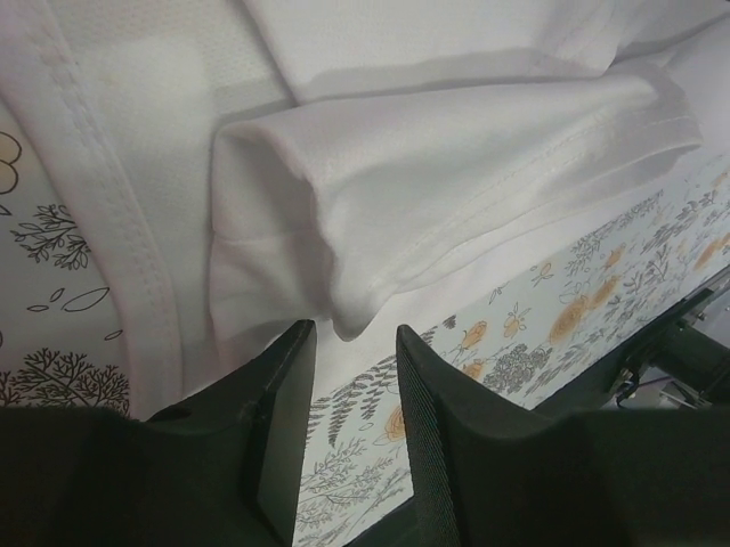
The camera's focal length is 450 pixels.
### The point at (104, 264) nearer to the lens than the point at (537, 384)?
1. Yes
2. No
1.

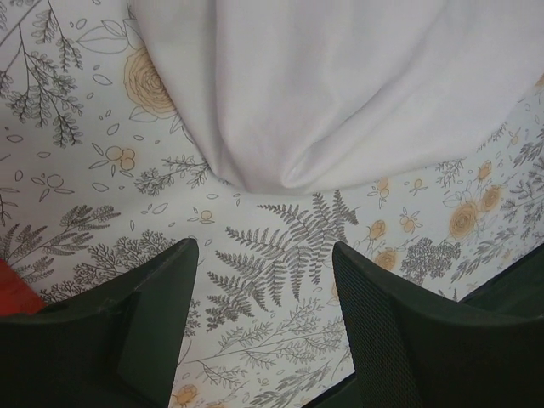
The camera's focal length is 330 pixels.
### The point at (142, 261) nearer to the lens than the point at (442, 207)?
1. No
2. Yes
2.

